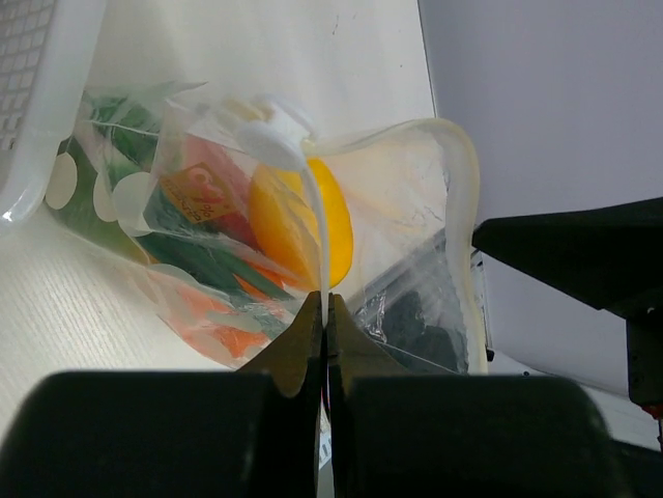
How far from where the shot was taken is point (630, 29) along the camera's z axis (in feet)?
1.561

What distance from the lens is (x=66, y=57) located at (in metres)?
0.188

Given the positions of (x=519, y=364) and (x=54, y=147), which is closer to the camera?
(x=54, y=147)

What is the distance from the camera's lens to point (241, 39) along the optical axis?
0.365 m

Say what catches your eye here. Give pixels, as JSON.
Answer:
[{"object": "zipper", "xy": [323, 249]}, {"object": "zip-top bag", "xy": [413, 233]}]

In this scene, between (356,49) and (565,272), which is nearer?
(565,272)

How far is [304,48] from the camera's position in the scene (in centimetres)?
41.5

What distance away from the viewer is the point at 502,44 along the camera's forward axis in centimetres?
57.0

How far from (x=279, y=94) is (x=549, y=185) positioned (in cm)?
44.3

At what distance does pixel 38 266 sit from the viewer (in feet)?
0.892

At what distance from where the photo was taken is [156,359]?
0.335 meters

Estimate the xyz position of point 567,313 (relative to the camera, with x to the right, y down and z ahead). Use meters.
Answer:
(0.397, 0.104, 0.680)

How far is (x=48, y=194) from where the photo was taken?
0.874 ft

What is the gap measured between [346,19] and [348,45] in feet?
0.091

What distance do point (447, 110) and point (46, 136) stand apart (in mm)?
607

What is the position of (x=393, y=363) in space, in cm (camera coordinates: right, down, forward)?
(1.2, 2.3, 8.4)

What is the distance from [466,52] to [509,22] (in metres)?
0.070

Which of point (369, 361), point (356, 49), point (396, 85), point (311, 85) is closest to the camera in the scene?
point (369, 361)
